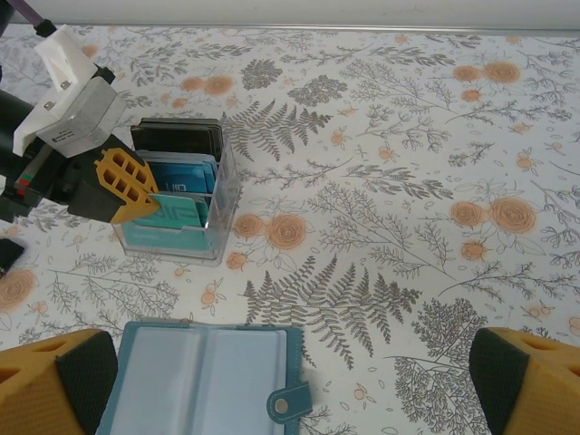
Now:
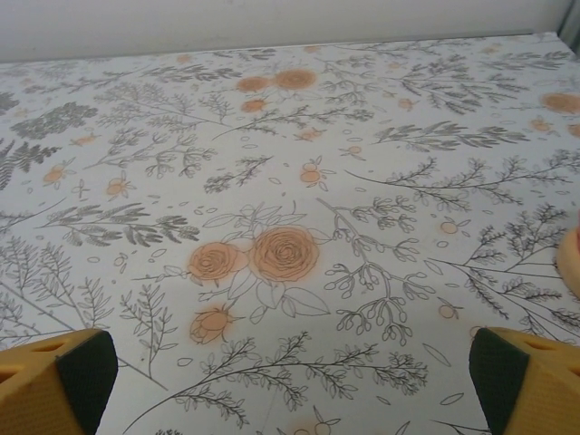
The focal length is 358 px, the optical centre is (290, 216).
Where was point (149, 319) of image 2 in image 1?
[435, 242]
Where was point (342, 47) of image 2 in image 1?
[541, 40]
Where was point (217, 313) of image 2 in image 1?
[475, 244]
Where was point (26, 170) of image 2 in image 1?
[316, 132]
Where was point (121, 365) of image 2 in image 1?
[426, 264]
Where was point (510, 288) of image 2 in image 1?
out of view
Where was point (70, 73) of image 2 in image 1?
[310, 45]
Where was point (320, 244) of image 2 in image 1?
[536, 212]
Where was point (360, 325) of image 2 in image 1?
[564, 264]
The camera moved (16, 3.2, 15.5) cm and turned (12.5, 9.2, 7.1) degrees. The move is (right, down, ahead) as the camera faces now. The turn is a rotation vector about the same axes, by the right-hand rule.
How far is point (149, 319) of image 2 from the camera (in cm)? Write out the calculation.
Match in image 1: (435, 242)
Lens distortion: small
With the camera's turn undone = (435, 242) rotated by (-12.5, -9.2, -7.1) degrees = (382, 305)
Shift in x = 382 - 149 = 233 px
Pixels from centre = 382 - 290 = 92 px
Depth = (focal length · move right - pixels from centre · move ahead) / shift = (358 · 16 - 92 · 15.5) / 233 = (5728 - 1426) / 233 = 4302 / 233 = 18.5 cm
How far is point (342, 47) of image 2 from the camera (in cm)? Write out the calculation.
Match in image 1: (541, 40)
Lens distortion: small
With the camera's turn undone = (541, 40) rotated by (-12.5, -9.2, -7.1) degrees = (433, 118)
Shift in x = 433 - 342 = 91 px
Pixels from centre = 433 - 290 = 143 px
Depth = (focal length · move right - pixels from centre · move ahead) / shift = (358 · 16 - 143 · 15.5) / 91 = (5728 - 2216.5) / 91 = 3511.5 / 91 = 38.6 cm
